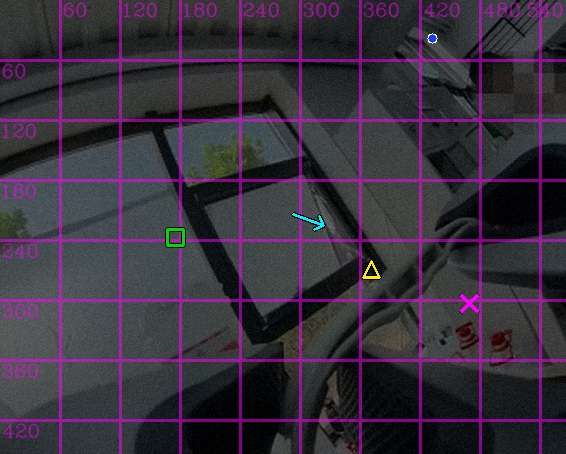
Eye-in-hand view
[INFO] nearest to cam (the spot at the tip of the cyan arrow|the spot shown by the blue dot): the spot at the tip of the cyan arrow
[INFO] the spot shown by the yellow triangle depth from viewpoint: 5 feet
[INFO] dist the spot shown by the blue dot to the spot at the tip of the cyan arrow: 23 feet
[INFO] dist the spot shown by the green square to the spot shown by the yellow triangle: 4 feet
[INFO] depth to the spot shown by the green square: 4 feet
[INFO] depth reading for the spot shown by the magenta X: 4 feet
